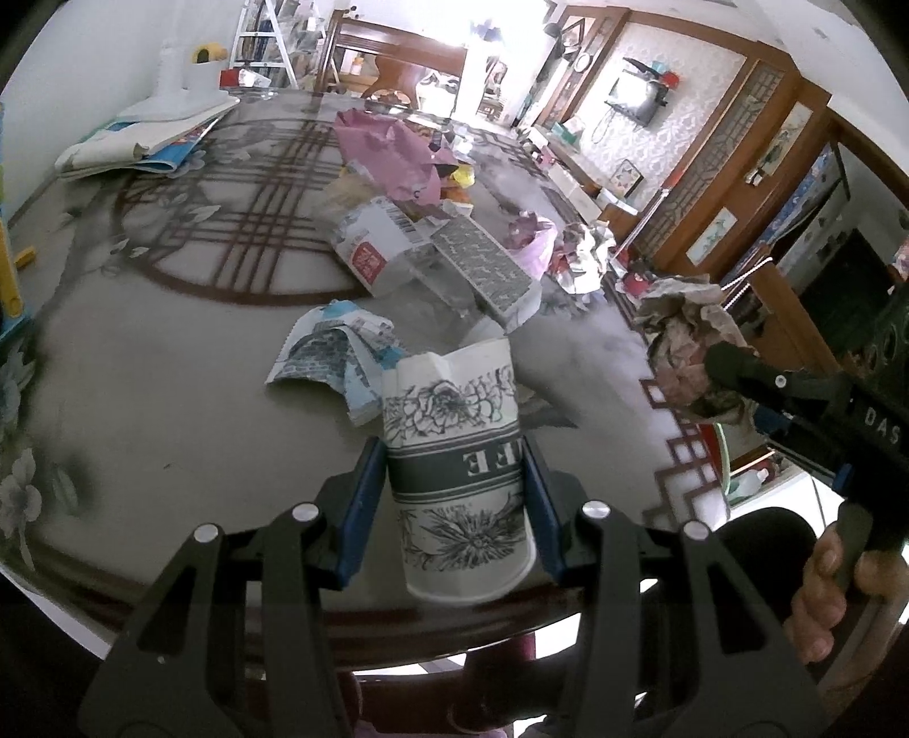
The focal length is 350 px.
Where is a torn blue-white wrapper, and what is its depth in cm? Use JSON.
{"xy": [336, 347], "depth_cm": 18.6}
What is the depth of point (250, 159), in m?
0.32
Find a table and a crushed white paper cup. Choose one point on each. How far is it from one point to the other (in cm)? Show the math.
Table: pixel (171, 409), depth: about 14.7 cm
Crushed white paper cup: pixel (455, 455), depth: about 9.9 cm
Gap across the image: about 15.9 cm
Depth gap = 14.7 - 9.9 = 4.8 cm
Total distance = sqrt(gap across the image^2 + depth gap^2) = sqrt(15.9^2 + 4.8^2) = 16.6 cm
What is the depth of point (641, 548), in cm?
6.4
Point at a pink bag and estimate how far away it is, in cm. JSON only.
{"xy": [387, 148], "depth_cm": 24.1}
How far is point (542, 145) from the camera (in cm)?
314.4
